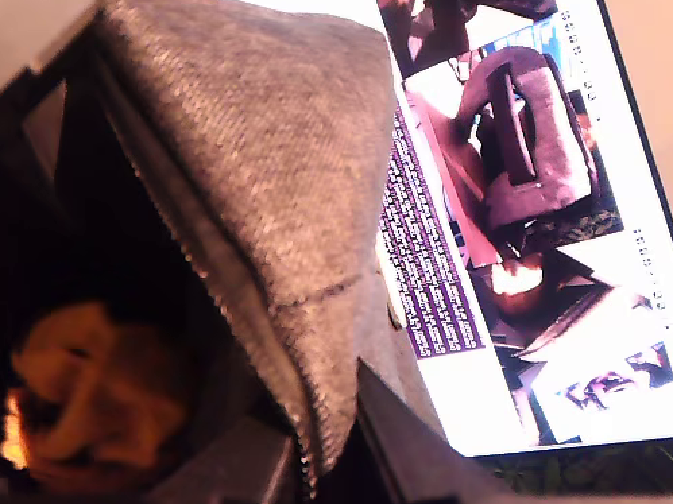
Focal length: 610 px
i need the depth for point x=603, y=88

473 millimetres

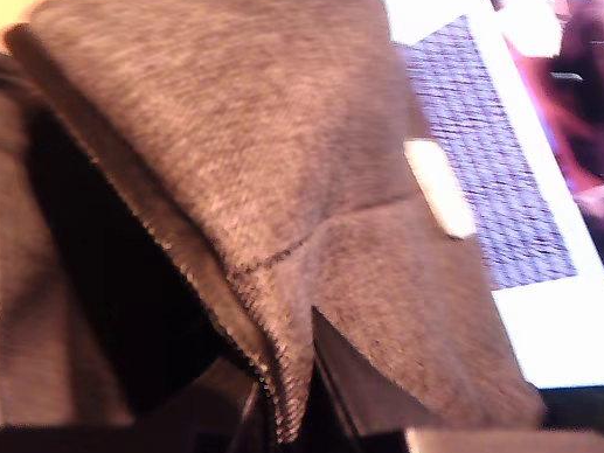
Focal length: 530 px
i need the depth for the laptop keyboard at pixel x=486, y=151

523 millimetres

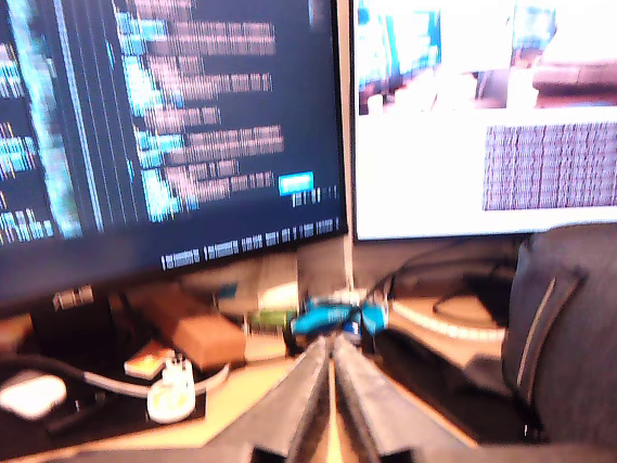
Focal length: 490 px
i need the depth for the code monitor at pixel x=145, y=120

457 millimetres

